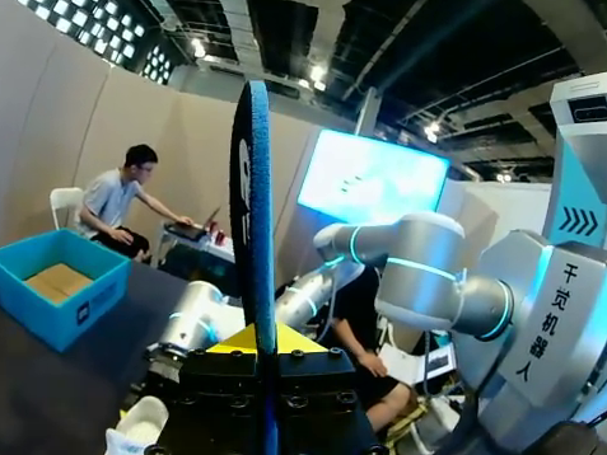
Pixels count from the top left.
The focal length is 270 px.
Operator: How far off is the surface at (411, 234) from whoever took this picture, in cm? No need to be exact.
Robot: 39
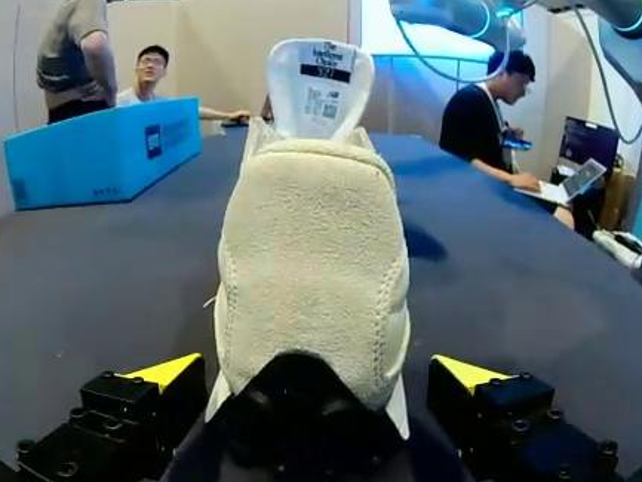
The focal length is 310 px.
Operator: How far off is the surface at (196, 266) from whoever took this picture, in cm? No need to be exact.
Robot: 25
